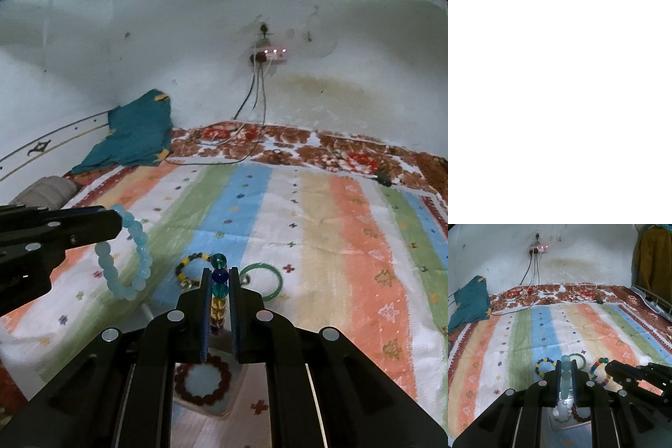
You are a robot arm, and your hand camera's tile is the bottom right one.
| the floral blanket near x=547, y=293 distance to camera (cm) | 88 |
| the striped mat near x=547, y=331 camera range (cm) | 51 |
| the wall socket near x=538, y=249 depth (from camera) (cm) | 65 |
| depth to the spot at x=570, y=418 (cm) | 22 |
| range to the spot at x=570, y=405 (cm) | 24 |
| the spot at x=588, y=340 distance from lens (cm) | 45 |
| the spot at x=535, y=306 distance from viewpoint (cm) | 73 |
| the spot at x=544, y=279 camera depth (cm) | 90 |
